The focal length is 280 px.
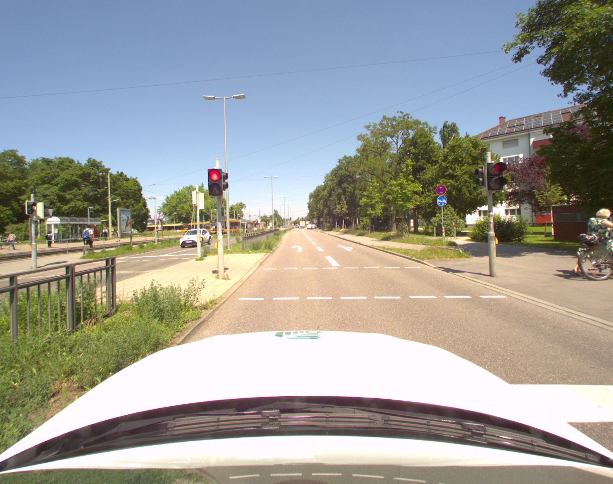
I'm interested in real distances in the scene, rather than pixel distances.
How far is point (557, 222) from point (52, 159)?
73409mm

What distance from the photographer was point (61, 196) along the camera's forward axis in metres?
50.9

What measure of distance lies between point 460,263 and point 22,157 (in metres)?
90.1

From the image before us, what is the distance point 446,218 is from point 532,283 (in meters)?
21.3

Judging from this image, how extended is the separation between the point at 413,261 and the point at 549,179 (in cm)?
917

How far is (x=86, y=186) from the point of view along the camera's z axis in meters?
54.1

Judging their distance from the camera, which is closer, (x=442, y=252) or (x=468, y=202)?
(x=442, y=252)

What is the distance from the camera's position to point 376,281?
758 cm

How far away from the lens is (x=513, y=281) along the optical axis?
721 cm

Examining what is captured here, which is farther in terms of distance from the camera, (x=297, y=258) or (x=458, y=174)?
(x=458, y=174)

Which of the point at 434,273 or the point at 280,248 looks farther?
the point at 280,248

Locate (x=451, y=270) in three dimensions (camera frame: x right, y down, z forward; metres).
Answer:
(4.47, 0.85, 9.04)

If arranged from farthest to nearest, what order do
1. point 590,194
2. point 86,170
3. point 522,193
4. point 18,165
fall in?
point 18,165 → point 86,170 → point 522,193 → point 590,194

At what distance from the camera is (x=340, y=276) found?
8.32 meters

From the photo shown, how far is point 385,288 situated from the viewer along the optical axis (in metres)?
6.84

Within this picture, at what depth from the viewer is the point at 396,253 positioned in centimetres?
1358

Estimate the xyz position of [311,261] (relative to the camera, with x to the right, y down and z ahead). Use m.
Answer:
(0.18, 0.76, 11.76)

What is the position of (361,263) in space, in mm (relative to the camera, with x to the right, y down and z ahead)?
(2036, 792, 10907)

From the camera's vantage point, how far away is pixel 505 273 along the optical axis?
8.17m

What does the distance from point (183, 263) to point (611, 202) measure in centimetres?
1725

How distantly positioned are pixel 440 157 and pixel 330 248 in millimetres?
24941

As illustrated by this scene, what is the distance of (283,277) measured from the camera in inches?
329

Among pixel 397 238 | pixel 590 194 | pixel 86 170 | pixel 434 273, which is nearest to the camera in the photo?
pixel 434 273
